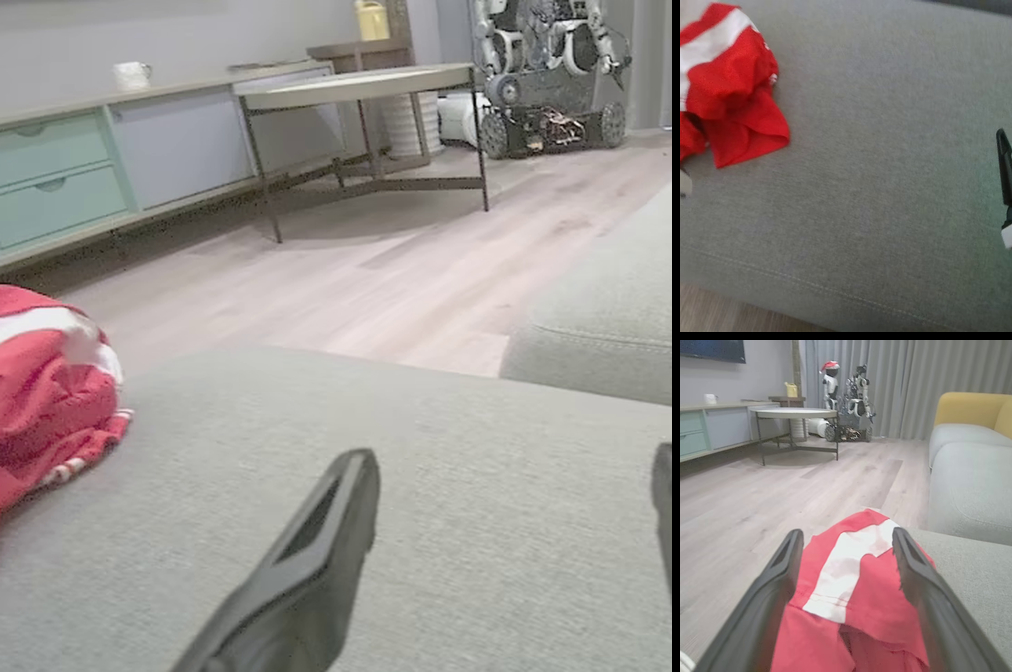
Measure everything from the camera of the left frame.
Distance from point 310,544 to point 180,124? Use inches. 102.1in
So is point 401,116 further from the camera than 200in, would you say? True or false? False
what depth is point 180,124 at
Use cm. 253.0cm
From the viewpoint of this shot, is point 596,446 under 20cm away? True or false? False
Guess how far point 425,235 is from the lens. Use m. 2.251m
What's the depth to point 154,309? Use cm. 201.6cm
